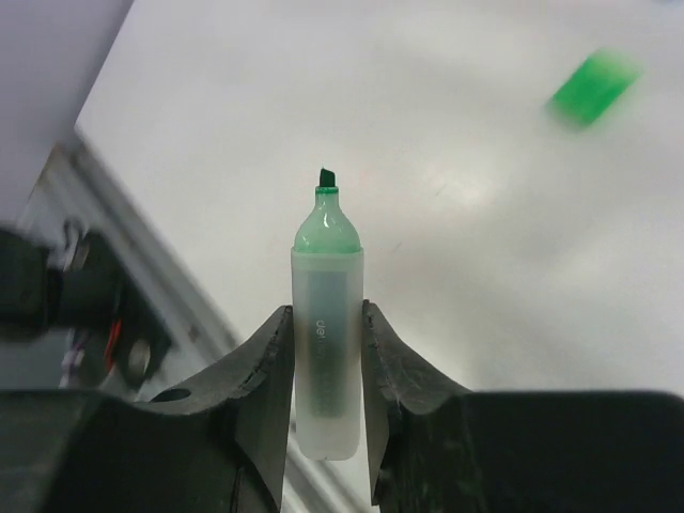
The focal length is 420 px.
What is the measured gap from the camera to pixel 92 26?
534 millimetres

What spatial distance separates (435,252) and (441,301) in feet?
0.103

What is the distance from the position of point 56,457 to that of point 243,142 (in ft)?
1.262

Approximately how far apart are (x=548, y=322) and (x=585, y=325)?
0.67 inches

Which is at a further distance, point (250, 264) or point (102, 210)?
point (102, 210)

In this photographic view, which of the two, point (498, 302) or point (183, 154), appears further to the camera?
point (183, 154)

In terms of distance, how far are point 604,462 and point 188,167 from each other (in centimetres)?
44.8

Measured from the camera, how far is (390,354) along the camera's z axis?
9.6cm

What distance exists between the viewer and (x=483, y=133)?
263 millimetres

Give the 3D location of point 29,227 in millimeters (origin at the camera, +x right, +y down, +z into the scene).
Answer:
(-459, -47, 609)

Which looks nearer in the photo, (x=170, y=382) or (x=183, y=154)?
(x=170, y=382)

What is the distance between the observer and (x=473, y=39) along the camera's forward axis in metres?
0.279

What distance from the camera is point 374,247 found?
292 millimetres

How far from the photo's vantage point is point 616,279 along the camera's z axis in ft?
0.691

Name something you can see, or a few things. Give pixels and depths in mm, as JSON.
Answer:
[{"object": "bared mint pen", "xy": [326, 262], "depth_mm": 131}]

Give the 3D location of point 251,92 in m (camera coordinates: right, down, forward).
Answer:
(-0.087, -0.157, 0.395)

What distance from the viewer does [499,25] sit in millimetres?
270

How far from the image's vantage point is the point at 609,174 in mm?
221
